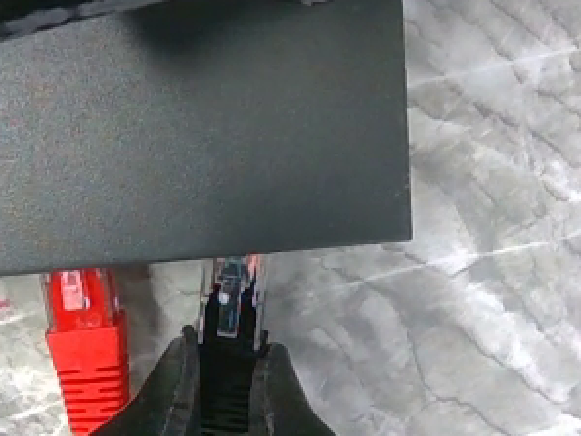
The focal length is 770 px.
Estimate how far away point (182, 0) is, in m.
0.115
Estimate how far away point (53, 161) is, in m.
0.120
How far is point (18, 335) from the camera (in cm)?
15.2
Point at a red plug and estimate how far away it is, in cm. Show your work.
Location: (87, 337)
Endpoints: (52, 354), (126, 349)
Apparent size = √((126 - 52)² + (354 - 349)²) = 74 px
Real size ≈ 1.3 cm
Depth = focal length · real size / apparent size = 770 · 1.3 / 74 = 13.5 cm
